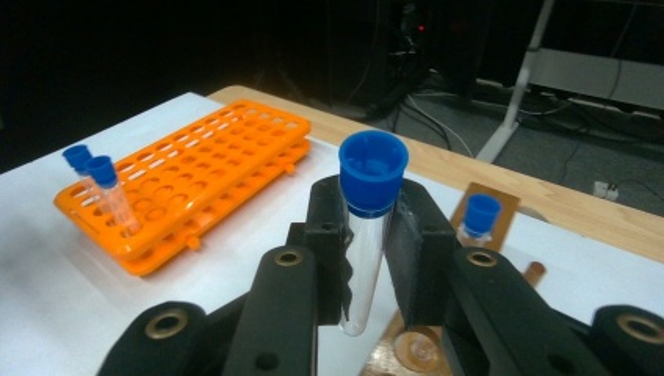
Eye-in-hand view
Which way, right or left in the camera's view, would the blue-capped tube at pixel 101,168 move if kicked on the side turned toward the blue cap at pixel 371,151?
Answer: Left.
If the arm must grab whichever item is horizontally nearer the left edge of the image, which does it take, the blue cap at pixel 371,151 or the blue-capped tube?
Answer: The blue-capped tube.
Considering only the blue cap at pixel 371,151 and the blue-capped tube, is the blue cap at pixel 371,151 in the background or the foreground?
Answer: The foreground.
